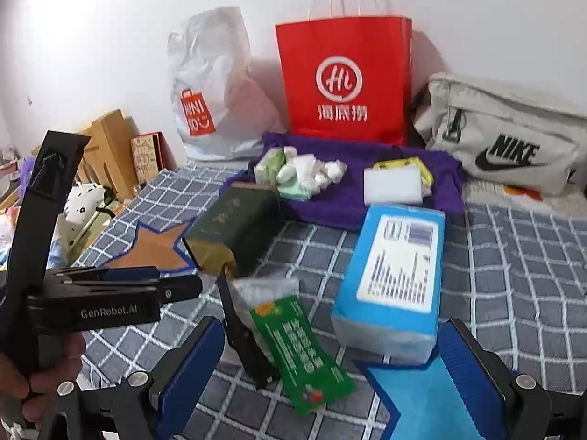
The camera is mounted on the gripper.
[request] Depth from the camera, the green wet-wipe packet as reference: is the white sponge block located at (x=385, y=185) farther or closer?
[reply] farther
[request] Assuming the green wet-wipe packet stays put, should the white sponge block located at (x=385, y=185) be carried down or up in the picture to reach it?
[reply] down
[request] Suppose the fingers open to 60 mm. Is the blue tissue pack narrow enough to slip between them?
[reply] nope
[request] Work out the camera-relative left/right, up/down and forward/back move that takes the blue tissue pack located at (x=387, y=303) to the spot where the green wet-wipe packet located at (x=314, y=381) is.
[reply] left: 61 mm / down: 72 mm / forward: 0 mm
